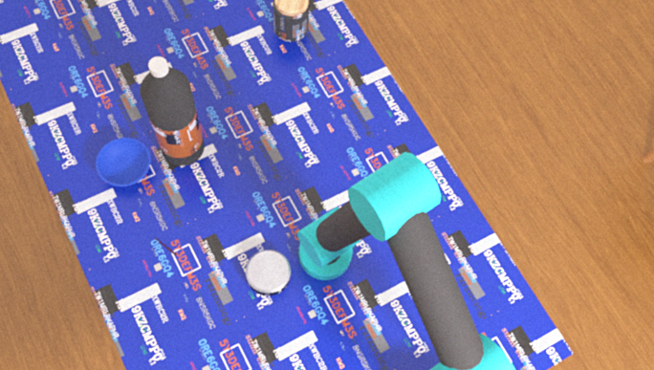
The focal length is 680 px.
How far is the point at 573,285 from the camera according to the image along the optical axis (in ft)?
7.30

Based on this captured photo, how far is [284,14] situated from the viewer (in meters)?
1.44

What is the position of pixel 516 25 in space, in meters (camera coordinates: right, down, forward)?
(0.727, -0.611, 2.610)

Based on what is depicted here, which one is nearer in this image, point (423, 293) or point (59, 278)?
point (423, 293)

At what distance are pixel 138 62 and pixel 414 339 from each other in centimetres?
82.5

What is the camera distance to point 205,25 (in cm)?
152.8

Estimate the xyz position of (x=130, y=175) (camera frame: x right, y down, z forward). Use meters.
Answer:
(-0.396, -0.019, 1.375)

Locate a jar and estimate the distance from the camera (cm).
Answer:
[291, 12], 142.8 cm

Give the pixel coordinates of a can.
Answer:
(268, 272)

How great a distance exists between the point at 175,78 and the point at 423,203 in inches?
21.47

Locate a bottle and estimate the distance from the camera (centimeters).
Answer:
[172, 113], 119.2 centimeters

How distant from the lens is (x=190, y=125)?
1269 mm

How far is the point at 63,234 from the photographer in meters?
2.18

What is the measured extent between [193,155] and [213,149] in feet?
0.18

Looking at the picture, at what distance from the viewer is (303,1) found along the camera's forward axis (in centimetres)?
143.9

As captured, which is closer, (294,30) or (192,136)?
(192,136)

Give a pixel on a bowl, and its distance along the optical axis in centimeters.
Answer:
[122, 162], 138.5 centimeters

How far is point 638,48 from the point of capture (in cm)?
260.6

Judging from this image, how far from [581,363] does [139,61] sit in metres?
1.60

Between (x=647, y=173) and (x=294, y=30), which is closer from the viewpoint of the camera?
(x=294, y=30)

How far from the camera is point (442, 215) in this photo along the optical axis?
138.9cm
